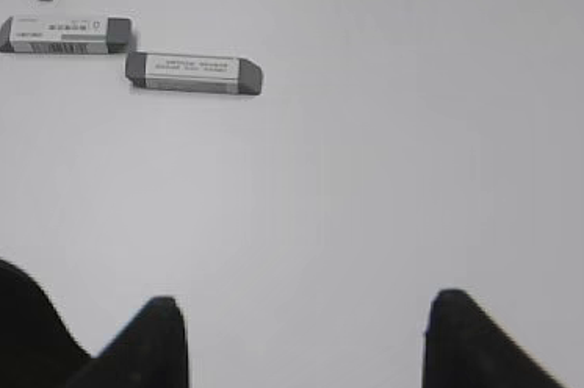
> Coming at the eraser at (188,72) from the side nearest the gripper: is that from the right or left in the image? Return JSON.
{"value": "right"}
> If the camera rolled a half turn around its lens axis, which side of the image would the eraser be on, left or right? Return JSON.
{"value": "right"}
